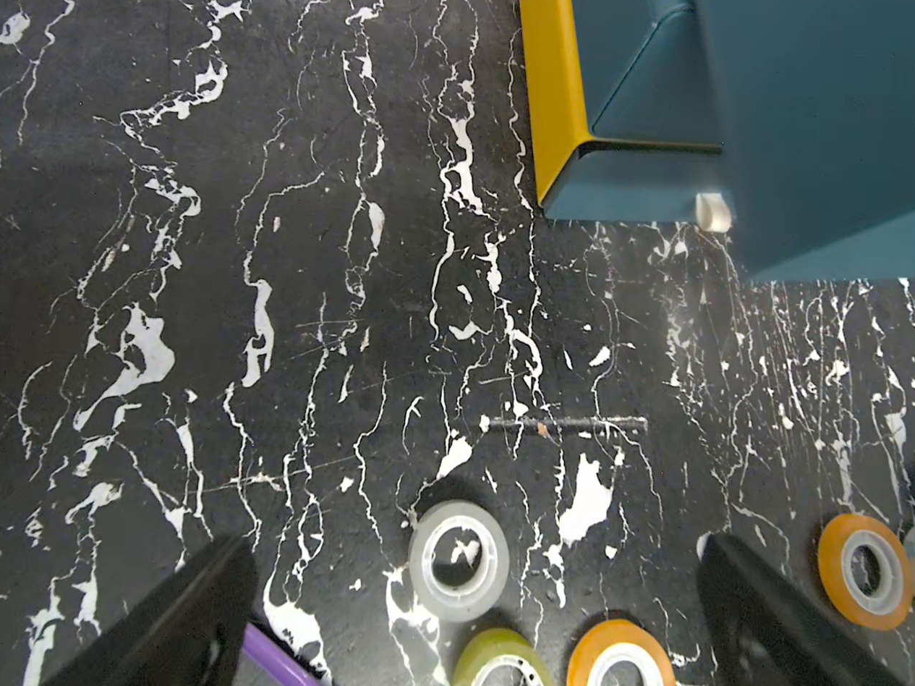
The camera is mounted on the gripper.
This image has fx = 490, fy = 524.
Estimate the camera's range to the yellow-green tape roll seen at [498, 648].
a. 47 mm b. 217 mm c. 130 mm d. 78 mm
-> b
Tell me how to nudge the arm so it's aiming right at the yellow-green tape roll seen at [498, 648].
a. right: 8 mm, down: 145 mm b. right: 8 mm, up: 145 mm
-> a
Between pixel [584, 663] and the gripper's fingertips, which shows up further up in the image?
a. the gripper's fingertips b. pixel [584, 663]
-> a
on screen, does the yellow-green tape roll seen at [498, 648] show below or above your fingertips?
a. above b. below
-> b
